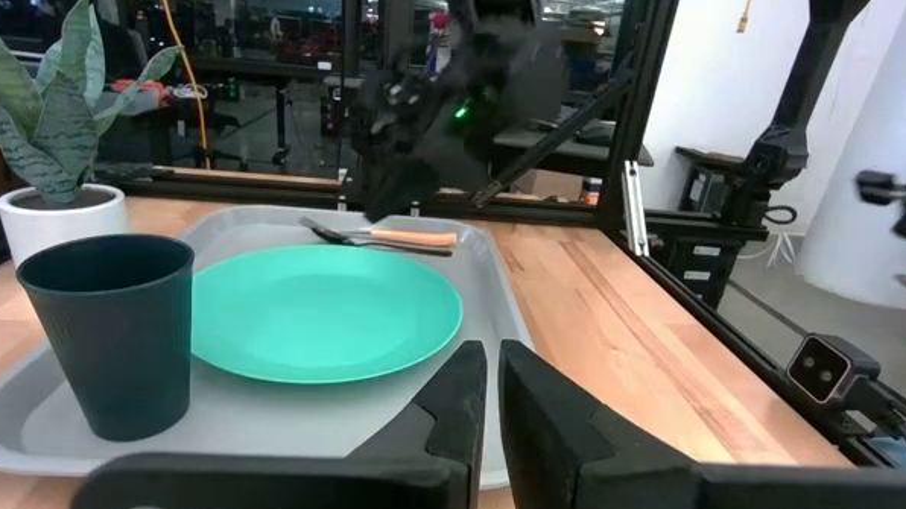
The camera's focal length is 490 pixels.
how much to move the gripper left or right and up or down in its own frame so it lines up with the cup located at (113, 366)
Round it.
19 cm left and 8 cm down.
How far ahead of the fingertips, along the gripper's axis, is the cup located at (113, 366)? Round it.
Approx. 14 cm.
